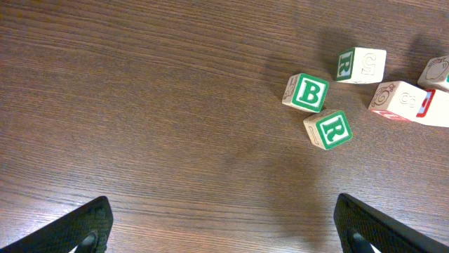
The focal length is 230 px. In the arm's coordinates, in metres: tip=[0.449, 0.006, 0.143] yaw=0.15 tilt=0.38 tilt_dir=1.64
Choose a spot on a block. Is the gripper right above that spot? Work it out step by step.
Block: at (306, 91)
Where the gripper would land: (220, 148)
Offset right in the image ≈ 0.080 m
Offset up in the image ≈ 0.059 m
Image right, in the arm's axes = (cos(yaw), sin(yaw)) = (cos(0.15), sin(0.15)) = (0.989, 0.149)
Image up, in the arm's axes = (-sin(yaw), cos(yaw)) = (-0.149, 0.989)
Move = offset right × image right + offset up × image up = 0.080 × (0.989, 0.149) + 0.059 × (-0.149, 0.989) = (0.070, 0.070) m
Goal = tip + move = (0.449, 0.006) + (0.070, 0.070) = (0.519, 0.076) m
Distance to move = √(0.070² + 0.070²) = 0.099 m
Lined up (within 0.02 m)? 0.099 ≥ 0.02, so no
